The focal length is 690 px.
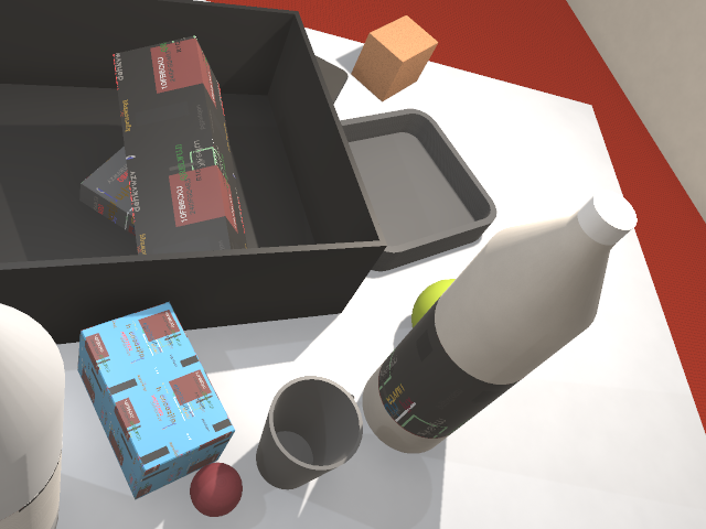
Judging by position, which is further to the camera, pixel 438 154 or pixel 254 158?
pixel 438 154

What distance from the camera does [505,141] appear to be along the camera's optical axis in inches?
36.60

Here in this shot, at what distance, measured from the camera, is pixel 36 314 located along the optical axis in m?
0.52

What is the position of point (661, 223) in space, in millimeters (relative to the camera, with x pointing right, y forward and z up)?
(1150, 2570, 154)

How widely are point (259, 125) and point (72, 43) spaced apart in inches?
8.22

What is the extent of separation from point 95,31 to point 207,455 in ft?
1.39

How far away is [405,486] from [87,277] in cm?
32.0

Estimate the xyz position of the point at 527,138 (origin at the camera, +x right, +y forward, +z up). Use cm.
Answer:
(24.1, 95.1, 17.4)

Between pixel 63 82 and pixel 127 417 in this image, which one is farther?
pixel 63 82

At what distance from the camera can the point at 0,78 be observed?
68.4 cm

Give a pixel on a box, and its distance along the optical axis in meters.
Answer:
(177, 150), 0.576 meters

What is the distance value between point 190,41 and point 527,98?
565mm

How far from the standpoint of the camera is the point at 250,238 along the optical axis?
69.1 cm

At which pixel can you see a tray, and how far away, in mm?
[417,186], 816 mm

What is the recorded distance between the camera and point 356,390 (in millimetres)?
641

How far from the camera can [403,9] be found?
2.76 meters

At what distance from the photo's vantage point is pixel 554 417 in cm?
70.3

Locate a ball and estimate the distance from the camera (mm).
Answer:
(216, 489), 509 mm

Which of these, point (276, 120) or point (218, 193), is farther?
point (276, 120)

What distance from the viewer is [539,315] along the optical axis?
0.44m
